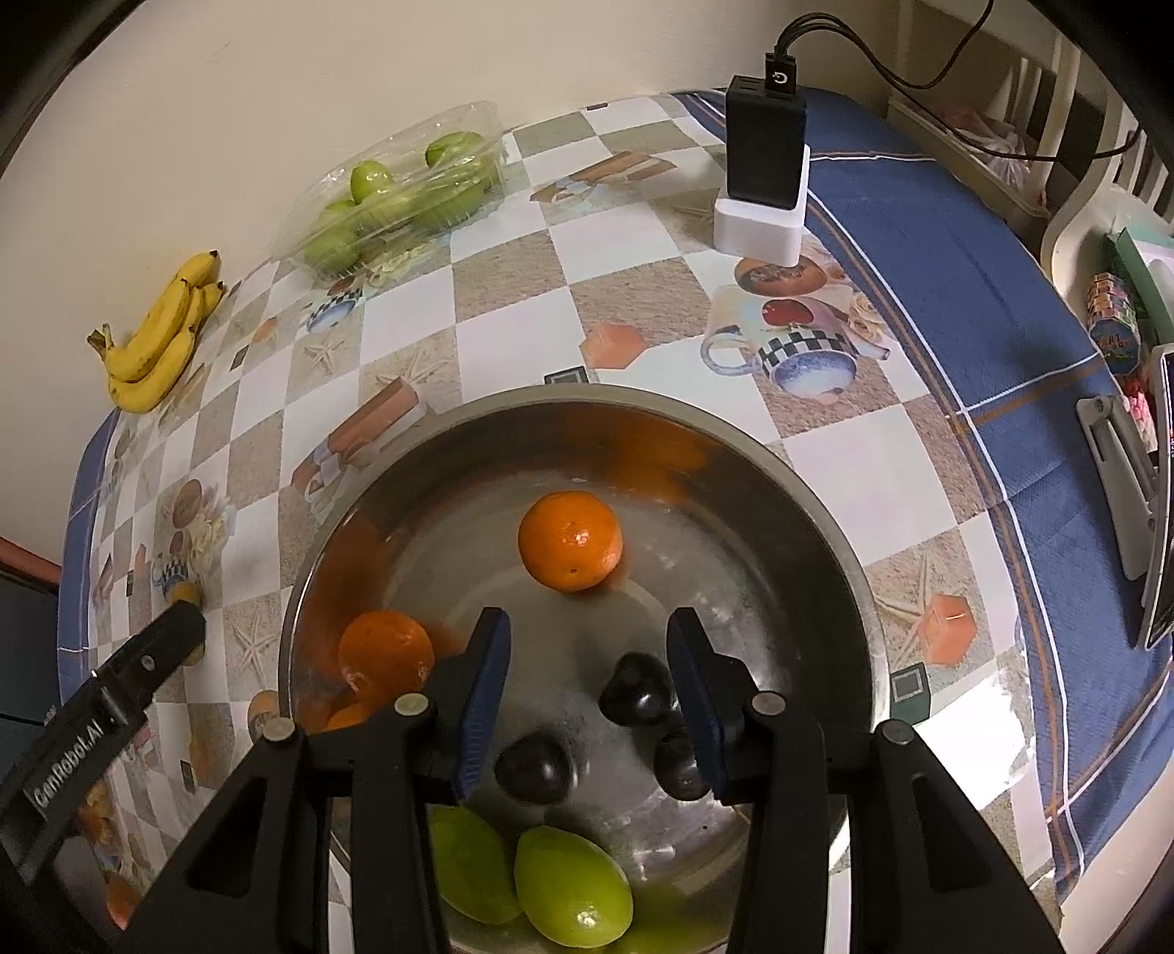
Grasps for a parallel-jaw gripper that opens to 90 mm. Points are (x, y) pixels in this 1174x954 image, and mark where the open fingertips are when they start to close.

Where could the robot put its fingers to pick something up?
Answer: [[526, 606], [630, 497]]

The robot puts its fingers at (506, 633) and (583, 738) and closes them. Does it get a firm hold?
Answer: No

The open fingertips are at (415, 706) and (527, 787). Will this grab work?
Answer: No

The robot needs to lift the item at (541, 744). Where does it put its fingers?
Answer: [[502, 716], [588, 812]]

